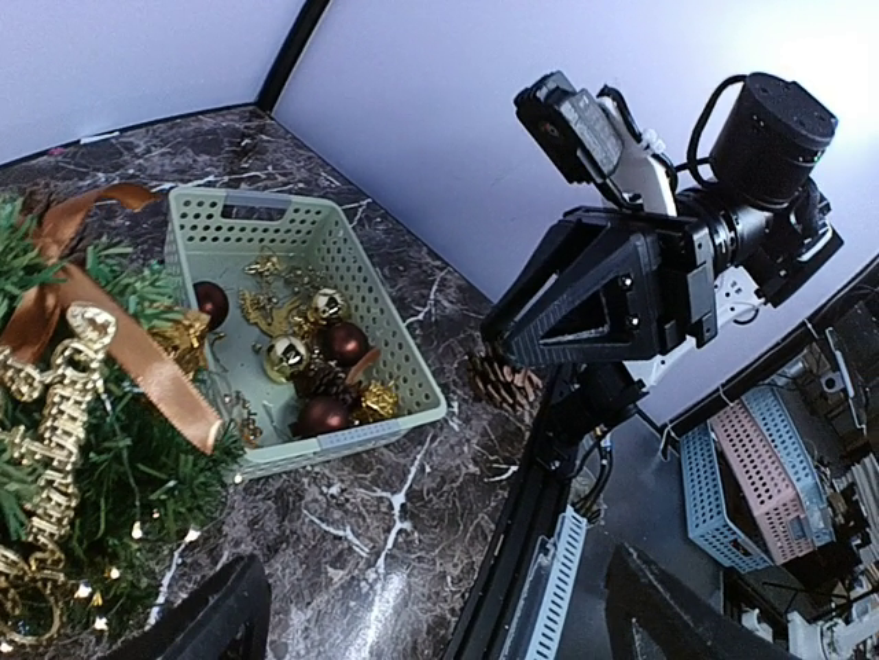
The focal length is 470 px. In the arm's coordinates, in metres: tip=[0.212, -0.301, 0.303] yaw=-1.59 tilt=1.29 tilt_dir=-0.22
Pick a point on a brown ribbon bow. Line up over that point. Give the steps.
Brown ribbon bow: at (29, 330)
Going straight down, the gripper lands at: (217, 655)
Offset right in the image ≈ -0.110 m
Offset up in the image ≈ 0.037 m
Image right, in the arm's axes = (cos(yaw), sin(yaw)) = (cos(-1.59), sin(-1.59)) = (-0.019, -1.000)
Image up, in the arm's axes = (-sin(yaw), cos(yaw)) = (1.000, -0.019)
Move = offset right · image right + offset up · image up = -0.110 · (-0.019, -1.000) + 0.037 · (1.000, -0.019) = (0.039, 0.109) m
Goal = tip + move = (0.212, -0.301) + (0.039, 0.109) = (0.251, -0.192) m
Distance to move = √(0.039² + 0.109²) = 0.116 m
Lined up before moving (within 0.02 m)? 0.116 ≥ 0.02, so no
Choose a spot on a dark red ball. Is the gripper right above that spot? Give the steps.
Dark red ball: at (212, 299)
Going straight down, the gripper lands at: (217, 655)
Offset right in the image ≈ -0.088 m
Offset up in the image ≈ 0.290 m
Image right, in the arm's axes = (cos(yaw), sin(yaw)) = (cos(-1.59), sin(-1.59)) = (-0.019, -1.000)
Image up, in the arm's axes = (-sin(yaw), cos(yaw)) = (1.000, -0.019)
Move = offset right · image right + offset up · image up = -0.088 · (-0.019, -1.000) + 0.290 · (1.000, -0.019) = (0.292, 0.082) m
Goal = tip + move = (0.212, -0.301) + (0.292, 0.082) = (0.504, -0.219) m
Distance to move = √(0.292² + 0.082²) = 0.303 m
Lined up (within 0.02 m)? 0.303 ≥ 0.02, so no
